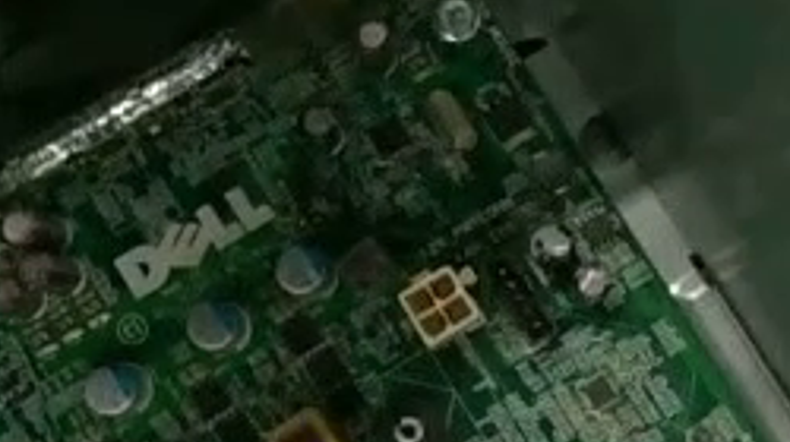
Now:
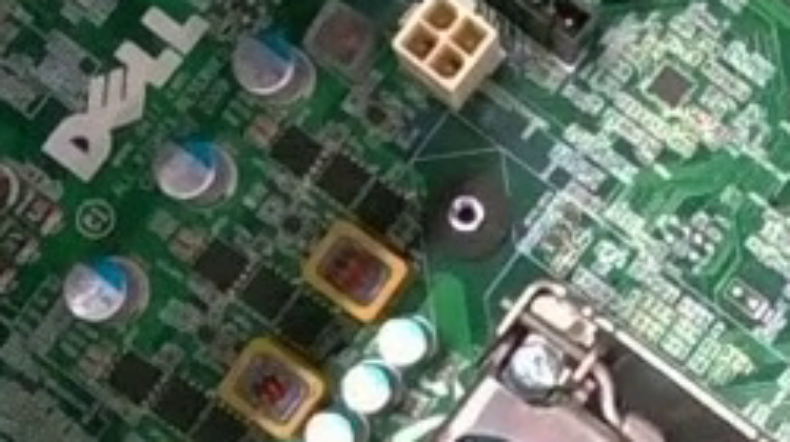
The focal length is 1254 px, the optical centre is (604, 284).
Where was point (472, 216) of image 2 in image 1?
[412, 434]
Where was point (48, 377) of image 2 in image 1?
[50, 434]
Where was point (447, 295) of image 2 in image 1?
out of view
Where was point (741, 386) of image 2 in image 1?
out of view
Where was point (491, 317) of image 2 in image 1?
out of view
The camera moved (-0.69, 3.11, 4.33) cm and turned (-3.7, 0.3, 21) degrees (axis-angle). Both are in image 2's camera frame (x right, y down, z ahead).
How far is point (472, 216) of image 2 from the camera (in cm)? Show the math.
Same point in image 1: (412, 434)
Lens distortion: small
With the camera's turn undone = (412, 434) rotated by (3.7, -0.3, -21) degrees = (458, 414)
Shift in y = 414 − 216 = 198 px
Pixels from centre = 414 − 284 = 130 px
Depth = (focal length × move down − pixels from centre × move ahead) ÷ shift = (1254 × 3.11 − 130 × 4.33) ÷ 198 = (3899.94 − 562.9) ÷ 198 = 3337.04 ÷ 198 = 16.9 cm
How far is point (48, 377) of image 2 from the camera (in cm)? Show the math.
Same point in image 1: (50, 434)
Lens distortion: small
With the camera's turn undone = (50, 434) rotated by (3.7, -0.3, -21) degrees = (123, 542)
Shift in y = 542 − 377 = 165 px
Pixels from centre = 542 − 284 = 258 px
Depth = (focal length × move down − pixels from centre × move ahead) ÷ shift = (1254 × 3.11 − 258 × 4.33) ÷ 165 = (3899.94 − 1117.14) ÷ 165 = 2782.8 ÷ 165 = 16.9 cm
